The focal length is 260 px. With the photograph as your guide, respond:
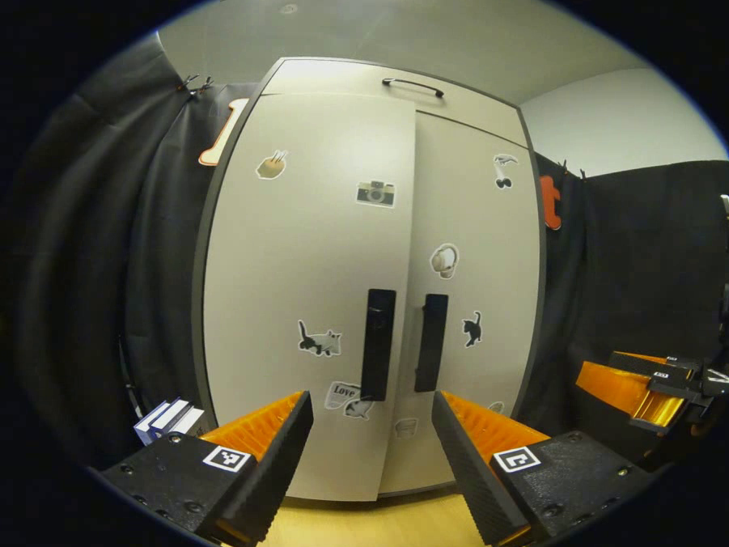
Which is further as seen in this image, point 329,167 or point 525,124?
point 525,124

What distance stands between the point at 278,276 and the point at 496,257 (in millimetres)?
295

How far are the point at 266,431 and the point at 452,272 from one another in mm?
302

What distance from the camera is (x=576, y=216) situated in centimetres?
70.4

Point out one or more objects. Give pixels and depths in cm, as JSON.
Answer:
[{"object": "cabinet", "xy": [344, 255], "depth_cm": 27.5}]

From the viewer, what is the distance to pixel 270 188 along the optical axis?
0.271m

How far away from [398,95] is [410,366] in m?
0.477

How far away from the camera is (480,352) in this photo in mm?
333

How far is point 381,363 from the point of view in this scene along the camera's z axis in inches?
10.32

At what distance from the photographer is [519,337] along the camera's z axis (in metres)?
0.343

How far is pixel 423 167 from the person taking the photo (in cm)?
33.2

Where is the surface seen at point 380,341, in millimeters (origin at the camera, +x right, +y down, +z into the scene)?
(17, 82, 265)

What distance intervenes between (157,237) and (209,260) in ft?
1.566

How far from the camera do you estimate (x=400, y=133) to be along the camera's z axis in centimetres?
28.7

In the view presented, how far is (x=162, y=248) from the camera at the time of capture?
54.2 centimetres

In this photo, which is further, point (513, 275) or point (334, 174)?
point (513, 275)

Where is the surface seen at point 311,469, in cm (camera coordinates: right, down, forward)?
(-7.6, 30.3, 25.1)
